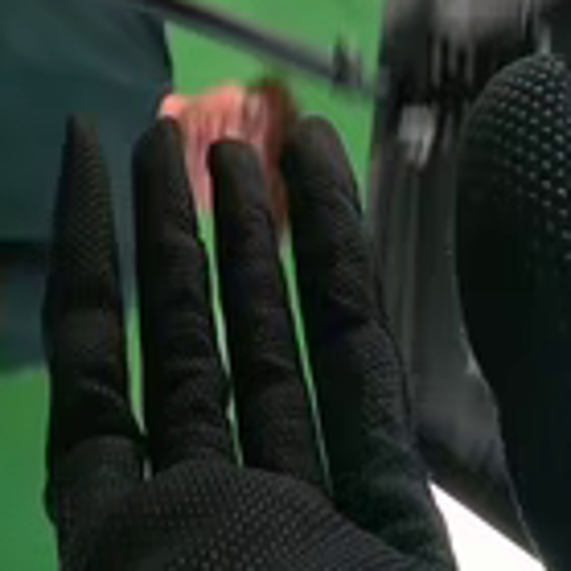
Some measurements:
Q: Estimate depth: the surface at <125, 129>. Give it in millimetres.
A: 781 mm
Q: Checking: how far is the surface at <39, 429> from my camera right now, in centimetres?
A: 118 cm
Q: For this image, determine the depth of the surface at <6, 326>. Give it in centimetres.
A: 73 cm
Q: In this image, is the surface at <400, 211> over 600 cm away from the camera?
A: nope
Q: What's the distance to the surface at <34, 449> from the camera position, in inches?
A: 46 in
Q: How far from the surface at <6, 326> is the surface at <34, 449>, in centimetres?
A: 53 cm
